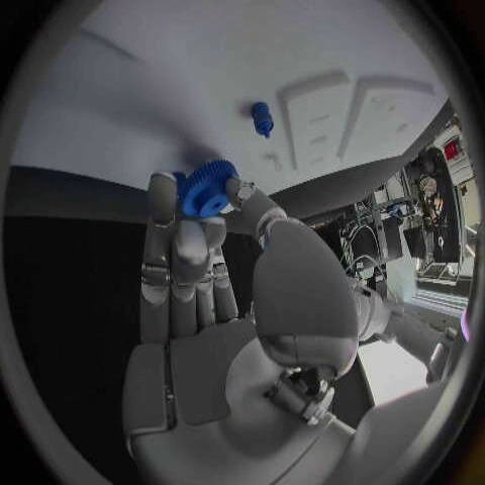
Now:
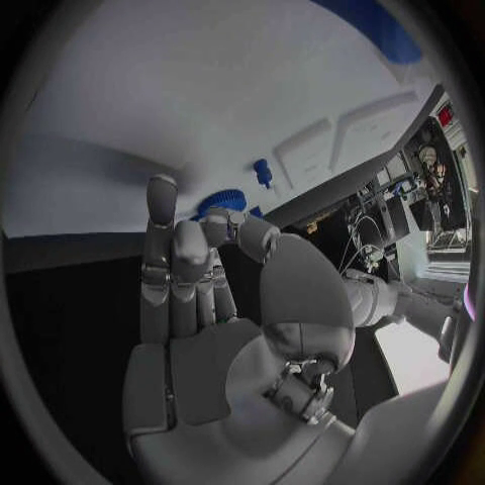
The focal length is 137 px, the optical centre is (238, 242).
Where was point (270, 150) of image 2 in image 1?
[273, 91]
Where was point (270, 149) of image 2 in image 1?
[273, 89]
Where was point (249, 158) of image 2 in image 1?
[246, 96]
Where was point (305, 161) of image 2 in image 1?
[315, 124]
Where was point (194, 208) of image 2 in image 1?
[174, 160]
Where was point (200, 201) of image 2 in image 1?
[182, 150]
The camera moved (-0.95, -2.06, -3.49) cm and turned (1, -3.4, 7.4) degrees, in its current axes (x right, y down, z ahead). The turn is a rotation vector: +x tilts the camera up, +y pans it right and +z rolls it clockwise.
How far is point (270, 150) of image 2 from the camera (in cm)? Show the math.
Match in image 1: (273, 91)
Lens distortion: too large to triangulate
Depth by eye: about 10.2 cm
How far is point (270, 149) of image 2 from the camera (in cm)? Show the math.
Match in image 1: (273, 89)
Lens distortion: too large to triangulate
Depth by eye: about 10.1 cm
